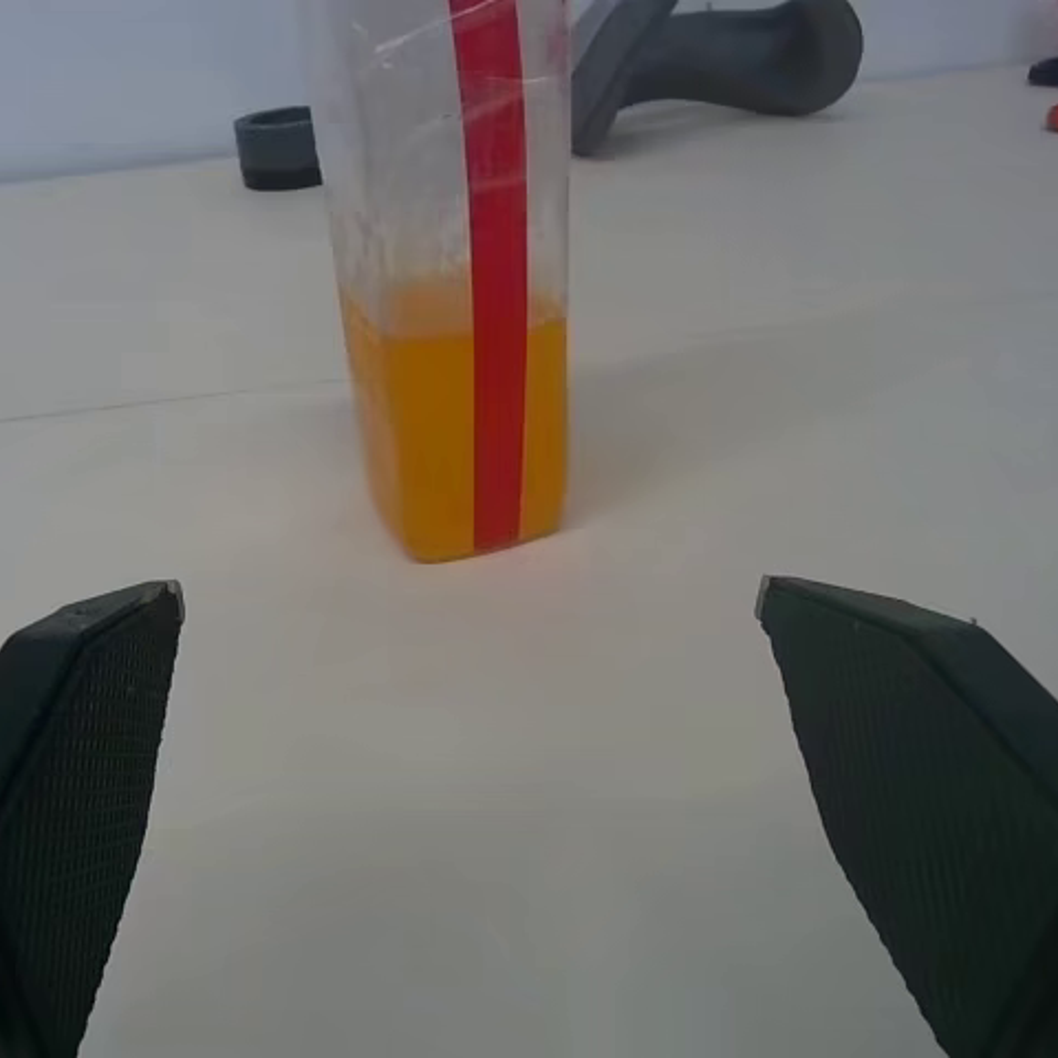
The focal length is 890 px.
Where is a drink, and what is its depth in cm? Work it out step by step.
Pixel: (448, 441)
Endpoints: (335, 282), (567, 277)
Size in the image = sqrt((567 - 335)^2 + (282 - 277)^2) = 232 px
Actual size: about 4.9 cm
Distance = focal length * actual size / size in the image = 890 * 4.9 / 232 = 18.8 cm
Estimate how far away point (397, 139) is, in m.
0.16
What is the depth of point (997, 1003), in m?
0.06
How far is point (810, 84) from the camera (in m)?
0.52
